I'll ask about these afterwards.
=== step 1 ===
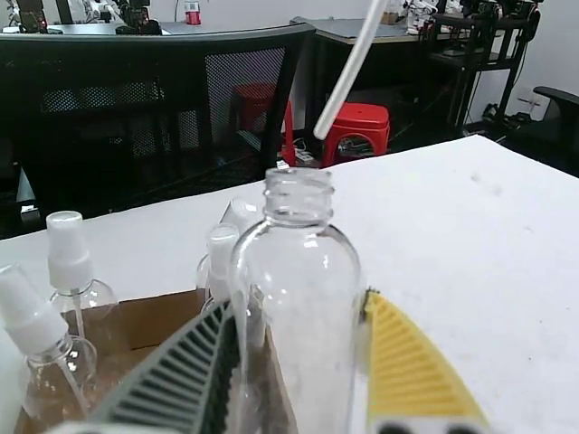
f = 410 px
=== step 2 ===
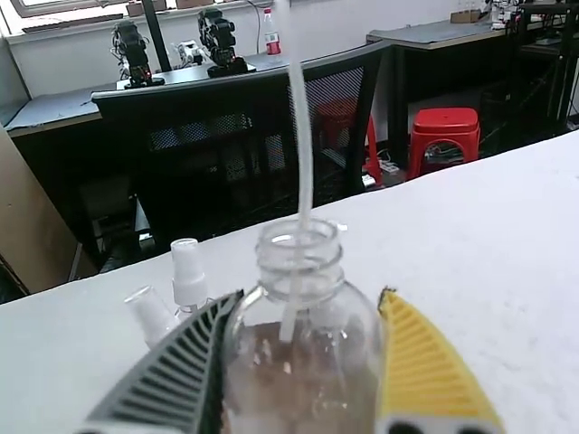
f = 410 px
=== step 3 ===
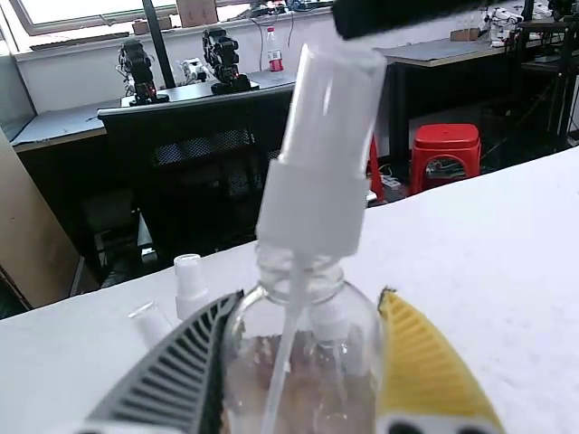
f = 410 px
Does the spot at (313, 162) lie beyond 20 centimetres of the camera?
No
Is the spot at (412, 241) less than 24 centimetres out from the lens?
No
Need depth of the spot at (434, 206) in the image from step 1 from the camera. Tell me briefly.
Looks like 53.4 centimetres.
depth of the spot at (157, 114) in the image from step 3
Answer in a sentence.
I'd estimate 59.8 centimetres.
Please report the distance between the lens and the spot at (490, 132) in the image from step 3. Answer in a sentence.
The depth is 207.9 centimetres.
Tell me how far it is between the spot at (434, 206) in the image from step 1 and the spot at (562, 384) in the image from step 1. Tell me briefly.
Approximately 25.6 centimetres.
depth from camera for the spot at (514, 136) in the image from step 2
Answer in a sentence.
That's 195.9 centimetres.
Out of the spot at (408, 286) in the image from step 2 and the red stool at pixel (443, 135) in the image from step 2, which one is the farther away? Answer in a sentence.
The red stool at pixel (443, 135) in the image from step 2 is more distant.
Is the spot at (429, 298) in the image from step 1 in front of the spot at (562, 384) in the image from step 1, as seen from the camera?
No
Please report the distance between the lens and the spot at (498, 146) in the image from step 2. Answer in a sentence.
I'd estimate 195.5 centimetres.
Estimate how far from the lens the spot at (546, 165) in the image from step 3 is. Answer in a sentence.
It's roughly 57.6 centimetres from the lens.
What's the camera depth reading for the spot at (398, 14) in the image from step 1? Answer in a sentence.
The spot at (398, 14) in the image from step 1 sits about 218.3 centimetres away.
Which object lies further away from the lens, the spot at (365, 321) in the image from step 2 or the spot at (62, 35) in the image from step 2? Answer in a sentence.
The spot at (62, 35) in the image from step 2, it's more distant.
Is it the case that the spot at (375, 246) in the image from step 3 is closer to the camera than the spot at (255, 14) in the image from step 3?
Yes
